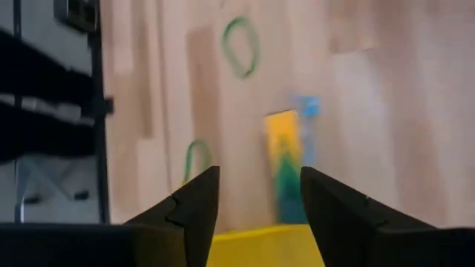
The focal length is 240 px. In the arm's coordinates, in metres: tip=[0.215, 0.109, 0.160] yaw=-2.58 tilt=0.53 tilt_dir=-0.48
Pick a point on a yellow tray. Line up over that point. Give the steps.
Yellow tray: pixel (279, 245)
Spot straight below the gripper: (283, 166)
Error right in the picture ≈ -0.013 m
Error up in the picture ≈ -0.092 m
Picture right, in the arm's axes = (cos(yaw), sin(yaw)) = (cos(-2.58), sin(-2.58)) = (-0.846, -0.533)
Picture up, in the arm's axes = (-sin(yaw), cos(yaw)) = (0.533, -0.846)
Move = error right * picture right + error up * picture up = -0.013 * (-0.846, -0.533) + (-0.092) * (0.533, -0.846) = (-0.038, 0.085) m
New position = tip + move = (0.215, 0.109) + (-0.038, 0.085) = (0.177, 0.194) m
Distance to move = sqrt((-0.038)^2 + 0.085^2) = 0.093 m
Already lined up (within 0.02 m)? 0.093 >= 0.02, so no
